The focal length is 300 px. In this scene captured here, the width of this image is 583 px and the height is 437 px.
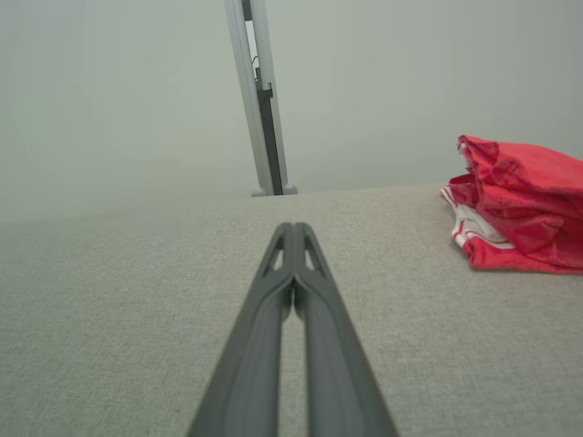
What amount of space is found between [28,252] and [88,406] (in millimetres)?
307

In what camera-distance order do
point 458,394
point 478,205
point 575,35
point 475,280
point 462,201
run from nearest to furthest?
point 458,394, point 475,280, point 478,205, point 462,201, point 575,35

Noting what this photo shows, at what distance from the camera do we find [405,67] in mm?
661

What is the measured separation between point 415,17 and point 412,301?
641mm

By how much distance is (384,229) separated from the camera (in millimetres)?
331

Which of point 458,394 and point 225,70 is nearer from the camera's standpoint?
point 458,394

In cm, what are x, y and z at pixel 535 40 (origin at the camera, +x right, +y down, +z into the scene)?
(53.0, -38.6, 61.3)

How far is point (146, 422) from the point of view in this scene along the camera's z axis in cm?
18.2

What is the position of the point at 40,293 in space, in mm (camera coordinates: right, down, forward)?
(-257, 77, 304)

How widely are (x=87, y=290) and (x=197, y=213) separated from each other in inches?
6.82

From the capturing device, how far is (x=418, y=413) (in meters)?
0.168

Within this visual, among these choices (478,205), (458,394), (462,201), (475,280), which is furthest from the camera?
(462,201)

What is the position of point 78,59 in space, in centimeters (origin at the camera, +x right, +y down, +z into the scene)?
(-49.6, -37.2, 68.5)

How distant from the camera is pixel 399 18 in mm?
615

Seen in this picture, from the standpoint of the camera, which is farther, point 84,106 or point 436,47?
point 84,106

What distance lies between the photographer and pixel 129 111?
2.422 feet

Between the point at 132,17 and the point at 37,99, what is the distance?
0.338 meters

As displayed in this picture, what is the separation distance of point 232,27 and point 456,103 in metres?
0.538

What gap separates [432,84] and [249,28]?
0.431 metres

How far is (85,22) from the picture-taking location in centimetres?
64.7

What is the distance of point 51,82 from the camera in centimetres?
71.3

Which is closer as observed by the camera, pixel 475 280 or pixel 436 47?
pixel 475 280

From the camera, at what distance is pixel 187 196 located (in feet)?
2.748
